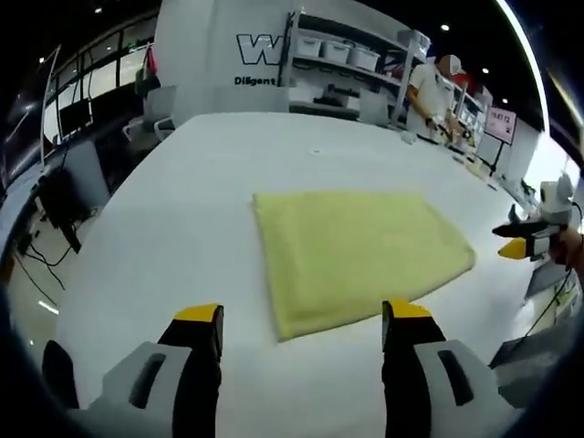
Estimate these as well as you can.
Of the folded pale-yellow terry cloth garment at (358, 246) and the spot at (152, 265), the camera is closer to the spot at (152, 265).
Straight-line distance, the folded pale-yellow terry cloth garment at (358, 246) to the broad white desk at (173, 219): 27 centimetres.
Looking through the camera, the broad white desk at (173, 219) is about 24 centimetres away.
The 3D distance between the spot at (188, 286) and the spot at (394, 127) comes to 240 centimetres.
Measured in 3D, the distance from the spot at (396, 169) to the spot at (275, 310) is 52 centimetres.
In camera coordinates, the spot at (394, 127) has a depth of 186 centimetres.
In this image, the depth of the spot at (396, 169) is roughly 51 centimetres.
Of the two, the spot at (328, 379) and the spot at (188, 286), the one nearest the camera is the spot at (328, 379).
